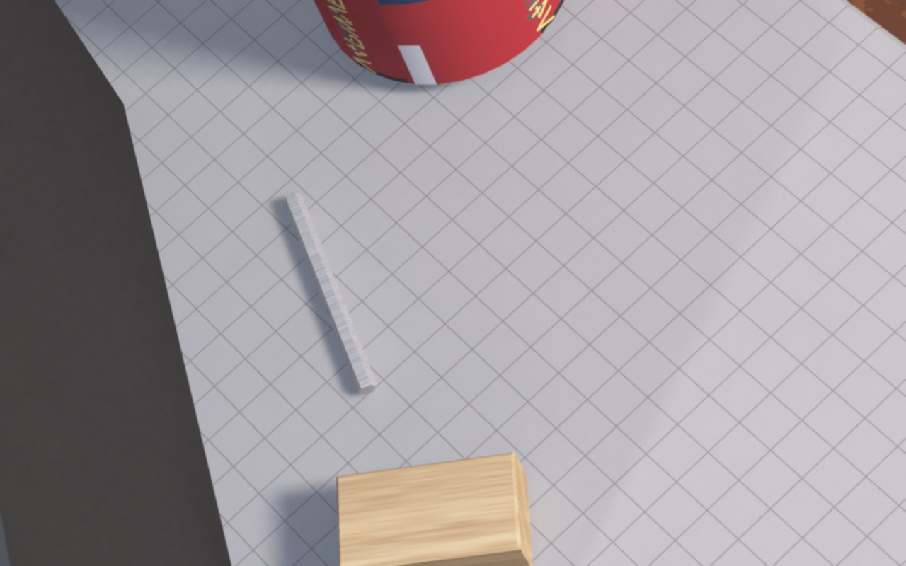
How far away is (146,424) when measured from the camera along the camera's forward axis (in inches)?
21.62

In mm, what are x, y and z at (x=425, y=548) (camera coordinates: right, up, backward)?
(-6, -62, -561)

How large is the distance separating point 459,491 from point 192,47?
0.166m

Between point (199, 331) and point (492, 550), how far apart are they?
0.360 ft

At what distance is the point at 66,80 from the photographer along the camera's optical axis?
1.949ft

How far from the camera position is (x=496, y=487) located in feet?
1.849

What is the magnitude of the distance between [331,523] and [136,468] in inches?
3.02

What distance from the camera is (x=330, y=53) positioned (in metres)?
0.650

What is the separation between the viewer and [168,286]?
628 mm

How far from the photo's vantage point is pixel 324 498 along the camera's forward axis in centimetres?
59.1

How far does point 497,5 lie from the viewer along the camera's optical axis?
0.608 meters

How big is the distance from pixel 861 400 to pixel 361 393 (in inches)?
4.85

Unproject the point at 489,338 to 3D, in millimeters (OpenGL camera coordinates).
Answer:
(9, -14, -600)

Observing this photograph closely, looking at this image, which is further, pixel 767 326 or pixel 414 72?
pixel 414 72

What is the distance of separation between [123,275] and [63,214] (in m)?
0.044

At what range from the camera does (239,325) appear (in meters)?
0.618

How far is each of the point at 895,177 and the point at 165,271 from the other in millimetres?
190

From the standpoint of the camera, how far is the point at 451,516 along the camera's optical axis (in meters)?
0.563

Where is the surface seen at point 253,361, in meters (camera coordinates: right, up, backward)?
(-0.051, -0.020, -0.613)
